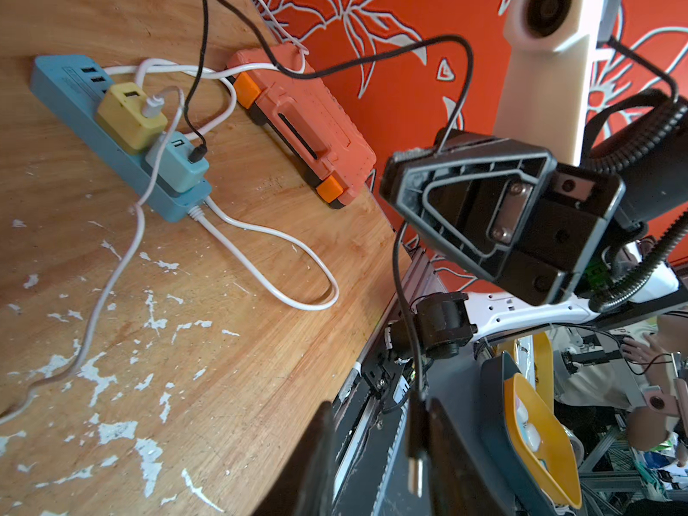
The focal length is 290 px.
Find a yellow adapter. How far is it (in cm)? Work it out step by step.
Position in the image: (134, 130)
Endpoints: (110, 136), (145, 101)
Size in the image = √((145 − 110)² + (136 − 101)²) = 49 px
Real size ≈ 4.6 cm
Depth = focal length × real size / size in the image = 290 × 4.6 / 49 = 27.2 cm
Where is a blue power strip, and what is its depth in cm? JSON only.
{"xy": [71, 83], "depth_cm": 25.9}
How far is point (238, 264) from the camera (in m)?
0.350
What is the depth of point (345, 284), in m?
0.487
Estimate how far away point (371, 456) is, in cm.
39.1
